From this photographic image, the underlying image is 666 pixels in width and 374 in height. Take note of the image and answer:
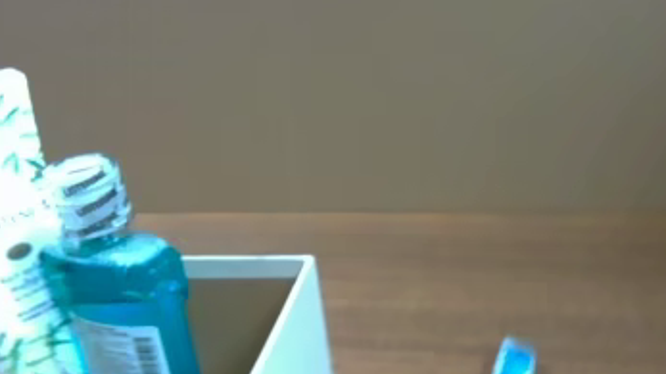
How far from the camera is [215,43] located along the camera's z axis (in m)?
0.617

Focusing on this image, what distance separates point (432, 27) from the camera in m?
0.559

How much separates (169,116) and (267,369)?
1.424 ft

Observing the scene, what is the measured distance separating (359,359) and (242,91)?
31.4 centimetres

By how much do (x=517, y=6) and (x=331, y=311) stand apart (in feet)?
1.000

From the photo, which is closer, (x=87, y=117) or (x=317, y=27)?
(x=317, y=27)

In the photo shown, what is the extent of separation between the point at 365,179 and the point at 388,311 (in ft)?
0.636

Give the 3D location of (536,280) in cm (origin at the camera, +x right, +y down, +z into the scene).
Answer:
(16.6, 7.7, 48.8)

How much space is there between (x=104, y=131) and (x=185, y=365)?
41.7cm

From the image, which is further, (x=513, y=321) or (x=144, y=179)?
(x=144, y=179)

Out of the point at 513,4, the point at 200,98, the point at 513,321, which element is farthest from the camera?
the point at 200,98

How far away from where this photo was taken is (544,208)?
1.978 ft

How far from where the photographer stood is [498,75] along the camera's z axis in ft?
1.839

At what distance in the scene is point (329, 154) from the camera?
2.087ft

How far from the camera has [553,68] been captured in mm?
545

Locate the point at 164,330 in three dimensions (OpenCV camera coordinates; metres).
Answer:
(-0.082, 0.071, 0.319)

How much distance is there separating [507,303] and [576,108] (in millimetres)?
208

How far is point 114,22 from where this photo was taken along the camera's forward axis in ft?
2.078

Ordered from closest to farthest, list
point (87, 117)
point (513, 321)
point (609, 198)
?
point (513, 321) → point (609, 198) → point (87, 117)

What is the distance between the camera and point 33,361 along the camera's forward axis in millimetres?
349

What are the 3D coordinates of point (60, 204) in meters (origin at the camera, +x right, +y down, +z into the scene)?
(-0.123, 0.008, 0.307)

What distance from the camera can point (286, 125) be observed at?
63.4 centimetres

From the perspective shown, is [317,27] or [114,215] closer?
[114,215]
